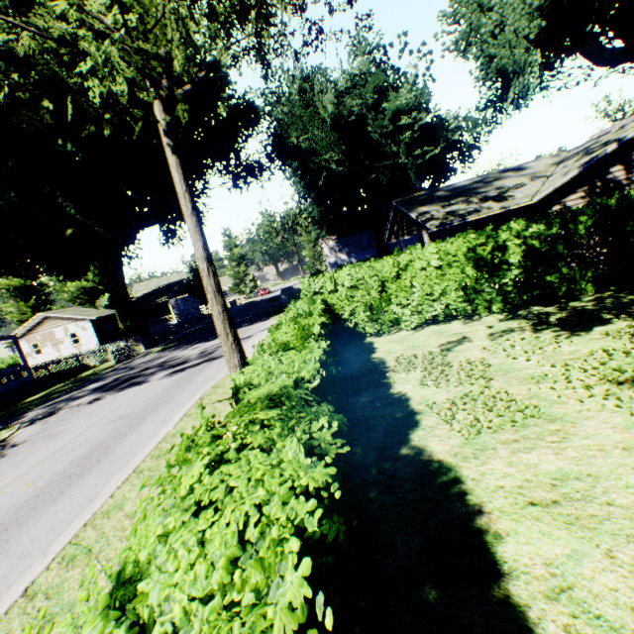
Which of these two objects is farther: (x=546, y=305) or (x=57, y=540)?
(x=546, y=305)

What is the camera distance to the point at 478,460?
15.6ft

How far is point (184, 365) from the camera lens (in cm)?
1800

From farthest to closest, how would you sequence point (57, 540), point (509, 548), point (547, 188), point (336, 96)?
point (336, 96) > point (547, 188) > point (57, 540) > point (509, 548)

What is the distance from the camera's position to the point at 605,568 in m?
2.98

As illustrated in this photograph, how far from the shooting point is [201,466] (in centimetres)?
246

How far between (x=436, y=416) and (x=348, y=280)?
705 centimetres

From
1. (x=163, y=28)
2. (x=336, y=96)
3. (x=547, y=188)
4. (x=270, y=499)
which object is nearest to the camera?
(x=270, y=499)

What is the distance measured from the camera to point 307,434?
280cm

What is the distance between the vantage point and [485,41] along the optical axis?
19125 mm

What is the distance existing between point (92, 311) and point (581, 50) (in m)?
53.3

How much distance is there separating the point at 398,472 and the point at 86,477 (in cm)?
758

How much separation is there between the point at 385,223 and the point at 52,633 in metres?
60.7

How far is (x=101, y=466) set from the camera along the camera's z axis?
26.7 feet

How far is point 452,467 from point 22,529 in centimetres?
829

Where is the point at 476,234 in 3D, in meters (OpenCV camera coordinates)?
(5.45, -2.82, 10.80)

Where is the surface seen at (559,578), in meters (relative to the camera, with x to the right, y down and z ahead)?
(2.30, 2.48, 3.01)

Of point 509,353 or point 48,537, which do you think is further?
point 509,353

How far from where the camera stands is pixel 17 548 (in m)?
5.77

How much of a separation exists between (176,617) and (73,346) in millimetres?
47209

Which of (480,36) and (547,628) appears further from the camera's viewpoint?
(480,36)

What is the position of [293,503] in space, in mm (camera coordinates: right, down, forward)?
(-129, 1036, 1759)

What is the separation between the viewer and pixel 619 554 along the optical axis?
10.0 feet
